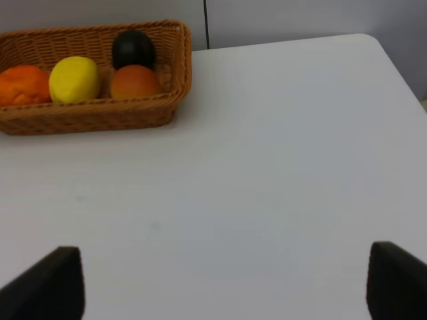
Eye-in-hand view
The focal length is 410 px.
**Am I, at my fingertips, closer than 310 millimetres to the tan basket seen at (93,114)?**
no

